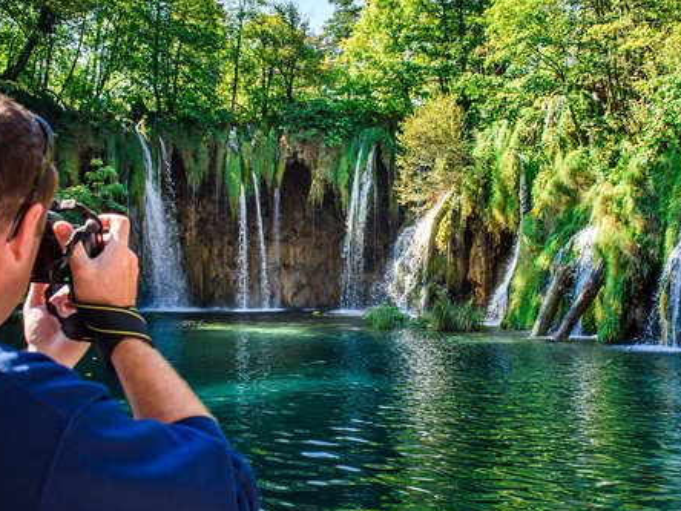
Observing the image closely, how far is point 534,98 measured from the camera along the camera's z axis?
77.0 ft

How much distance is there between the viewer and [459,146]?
2367 centimetres

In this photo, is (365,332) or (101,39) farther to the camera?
(101,39)

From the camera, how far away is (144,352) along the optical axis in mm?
1379

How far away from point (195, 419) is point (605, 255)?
17.0 meters

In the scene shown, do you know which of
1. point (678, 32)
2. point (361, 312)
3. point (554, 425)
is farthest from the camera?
point (361, 312)

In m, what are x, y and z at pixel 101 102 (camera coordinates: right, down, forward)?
(-9.85, -6.33, 29.52)

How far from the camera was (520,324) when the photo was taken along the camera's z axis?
19.6 metres

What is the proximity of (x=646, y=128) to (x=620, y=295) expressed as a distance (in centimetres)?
479

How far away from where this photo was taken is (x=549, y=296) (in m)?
18.0

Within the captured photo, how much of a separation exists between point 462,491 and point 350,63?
3211cm

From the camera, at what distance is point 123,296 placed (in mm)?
1428

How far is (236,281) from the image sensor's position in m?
31.1

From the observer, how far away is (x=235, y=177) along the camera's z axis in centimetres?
2999

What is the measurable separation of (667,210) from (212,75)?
23.8 metres

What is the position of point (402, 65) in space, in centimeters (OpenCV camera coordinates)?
(276, -837, 3089)

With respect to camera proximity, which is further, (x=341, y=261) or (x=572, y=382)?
(x=341, y=261)

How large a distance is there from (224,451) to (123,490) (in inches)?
7.8

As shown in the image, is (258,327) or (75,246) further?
(258,327)

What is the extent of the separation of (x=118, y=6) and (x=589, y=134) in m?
19.7

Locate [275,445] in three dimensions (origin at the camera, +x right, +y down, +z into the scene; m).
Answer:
(-0.61, 1.78, 6.49)

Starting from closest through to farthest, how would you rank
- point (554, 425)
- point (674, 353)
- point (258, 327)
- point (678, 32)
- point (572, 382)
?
point (554, 425) → point (572, 382) → point (674, 353) → point (678, 32) → point (258, 327)

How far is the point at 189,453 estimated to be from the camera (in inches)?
43.3
